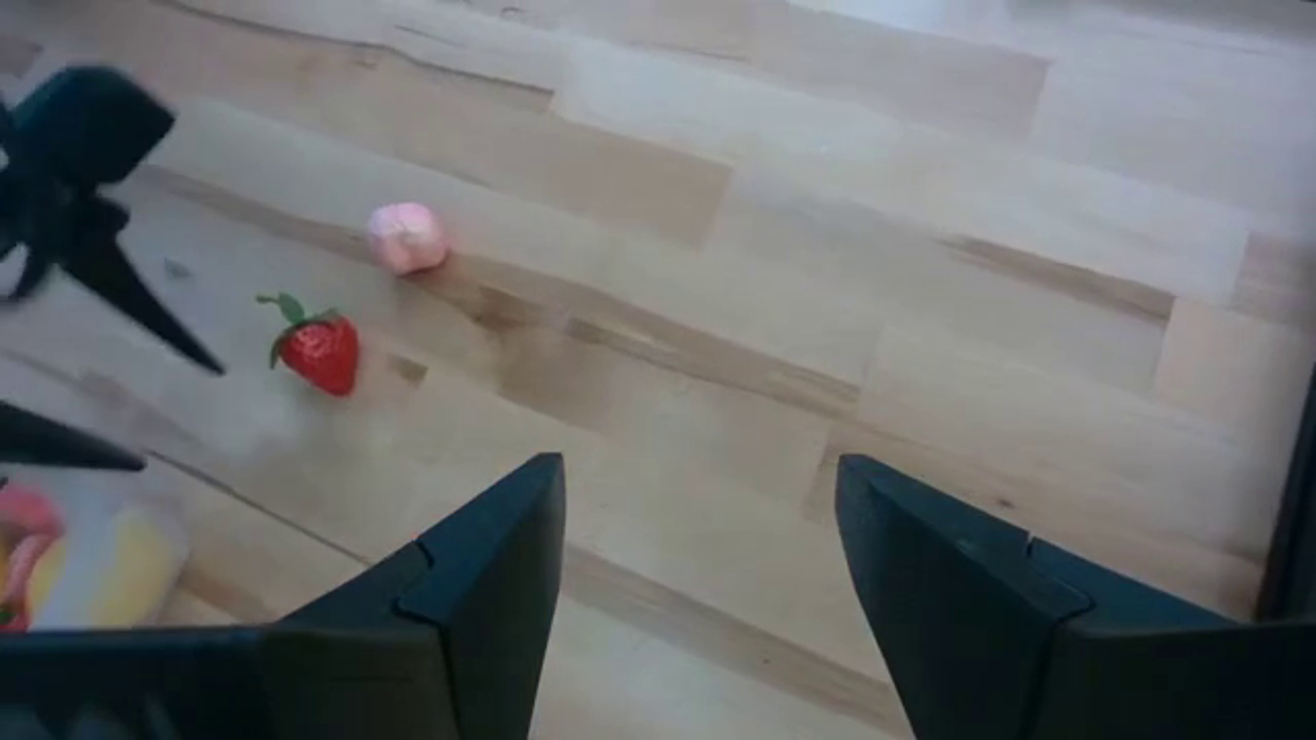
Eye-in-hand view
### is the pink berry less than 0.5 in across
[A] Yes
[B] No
[B] No

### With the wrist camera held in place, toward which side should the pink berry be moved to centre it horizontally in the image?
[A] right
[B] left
[A] right

